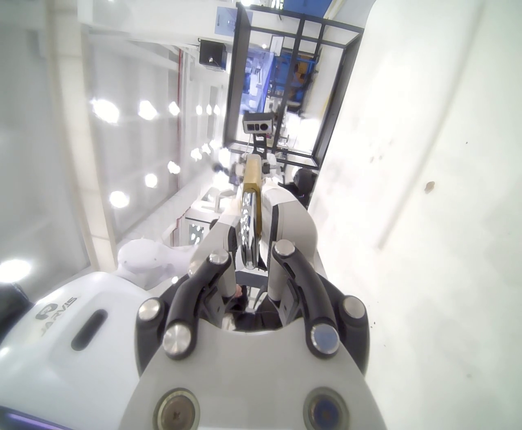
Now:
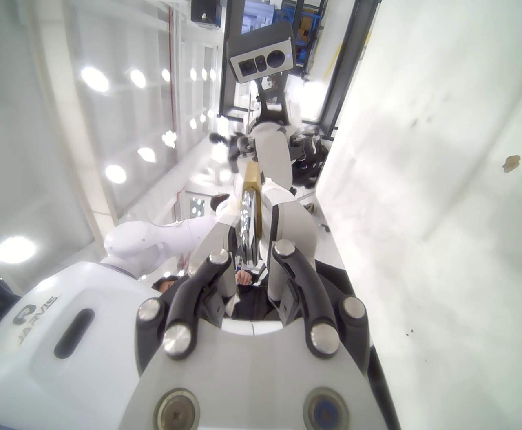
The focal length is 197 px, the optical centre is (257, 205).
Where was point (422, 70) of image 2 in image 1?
[378, 120]
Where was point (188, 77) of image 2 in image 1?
[194, 112]
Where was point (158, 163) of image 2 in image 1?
[160, 190]
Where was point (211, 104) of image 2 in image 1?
[214, 136]
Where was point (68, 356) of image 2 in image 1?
[83, 348]
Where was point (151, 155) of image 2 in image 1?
[155, 182]
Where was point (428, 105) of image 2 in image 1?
[381, 146]
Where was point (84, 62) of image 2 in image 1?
[98, 94]
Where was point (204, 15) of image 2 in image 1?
[211, 59]
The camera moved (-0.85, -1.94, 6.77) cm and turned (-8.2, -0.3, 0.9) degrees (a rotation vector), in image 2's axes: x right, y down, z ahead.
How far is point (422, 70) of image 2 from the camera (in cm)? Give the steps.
In image 1: (378, 120)
Lens distortion: too large to triangulate
Depth by eye: about 23.6 cm
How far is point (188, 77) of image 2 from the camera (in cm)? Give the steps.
In image 1: (194, 112)
Lens distortion: small
With the camera's turn undone = (194, 112) rotated by (8.2, 0.3, -0.9) degrees = (188, 76)
Shift in y = 76 - 77 = -1 px, too small to triangulate
Depth by eye: about 508.6 cm
